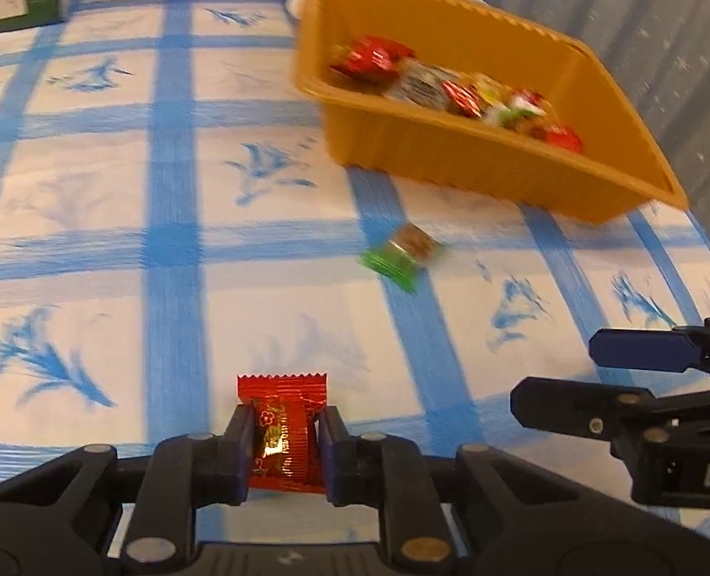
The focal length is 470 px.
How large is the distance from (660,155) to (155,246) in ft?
1.137

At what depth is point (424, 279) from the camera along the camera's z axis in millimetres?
244

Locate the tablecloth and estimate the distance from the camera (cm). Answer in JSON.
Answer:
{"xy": [50, 219], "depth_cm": 20.7}

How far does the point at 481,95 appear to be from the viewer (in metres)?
0.357

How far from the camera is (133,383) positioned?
17.4cm

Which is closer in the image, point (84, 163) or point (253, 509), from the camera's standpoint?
point (253, 509)

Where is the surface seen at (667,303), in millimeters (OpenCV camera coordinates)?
(234, 9, 292)

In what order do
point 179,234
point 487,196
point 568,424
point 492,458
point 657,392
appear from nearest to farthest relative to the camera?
point 492,458, point 568,424, point 179,234, point 657,392, point 487,196

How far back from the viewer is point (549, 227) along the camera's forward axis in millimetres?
299

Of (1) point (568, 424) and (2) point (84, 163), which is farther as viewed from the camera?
(2) point (84, 163)

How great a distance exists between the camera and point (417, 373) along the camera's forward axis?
211 millimetres

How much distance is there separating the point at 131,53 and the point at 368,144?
0.709 feet

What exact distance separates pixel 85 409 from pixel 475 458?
15.1 centimetres

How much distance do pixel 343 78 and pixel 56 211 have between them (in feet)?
0.738

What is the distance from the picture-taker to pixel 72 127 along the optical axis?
24.7 centimetres

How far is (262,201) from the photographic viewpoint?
0.814ft

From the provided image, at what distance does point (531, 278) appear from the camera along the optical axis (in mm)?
267

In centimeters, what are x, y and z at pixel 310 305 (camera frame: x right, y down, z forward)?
(-2.0, 0.8, 21.8)
